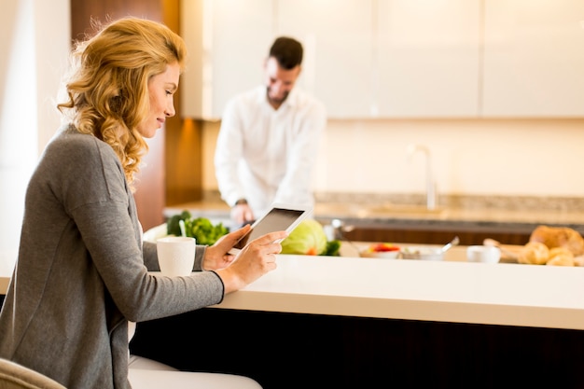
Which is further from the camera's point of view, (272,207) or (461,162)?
(461,162)

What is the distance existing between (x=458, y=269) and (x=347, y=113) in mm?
2475

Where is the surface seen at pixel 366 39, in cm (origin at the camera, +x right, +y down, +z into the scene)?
(45, -93, 404)

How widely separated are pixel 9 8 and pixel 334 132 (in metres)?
2.14

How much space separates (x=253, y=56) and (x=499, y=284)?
295 centimetres

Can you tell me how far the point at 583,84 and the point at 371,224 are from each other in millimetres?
1448

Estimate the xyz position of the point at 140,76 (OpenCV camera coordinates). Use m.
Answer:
(-0.30, -0.24, 1.34)

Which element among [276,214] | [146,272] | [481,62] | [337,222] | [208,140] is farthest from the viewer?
[208,140]

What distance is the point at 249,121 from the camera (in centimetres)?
377

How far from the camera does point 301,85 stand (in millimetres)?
4129

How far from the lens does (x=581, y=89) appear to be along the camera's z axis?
3.82 meters

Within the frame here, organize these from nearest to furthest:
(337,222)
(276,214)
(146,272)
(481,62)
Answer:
(146,272), (276,214), (337,222), (481,62)

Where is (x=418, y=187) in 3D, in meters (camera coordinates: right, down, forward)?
(0.84, -0.04, 4.43)

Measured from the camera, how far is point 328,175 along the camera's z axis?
4570 mm

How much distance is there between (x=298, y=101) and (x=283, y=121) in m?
0.14

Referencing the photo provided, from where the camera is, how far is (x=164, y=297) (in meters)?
1.29

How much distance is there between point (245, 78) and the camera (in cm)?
420

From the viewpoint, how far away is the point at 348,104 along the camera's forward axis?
162 inches

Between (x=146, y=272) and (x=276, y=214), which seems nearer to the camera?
(x=146, y=272)

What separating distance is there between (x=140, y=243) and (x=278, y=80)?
2.11 m

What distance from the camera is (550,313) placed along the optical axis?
1296mm

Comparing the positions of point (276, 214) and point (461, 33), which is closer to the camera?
point (276, 214)

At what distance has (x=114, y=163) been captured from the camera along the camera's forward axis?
4.12 feet
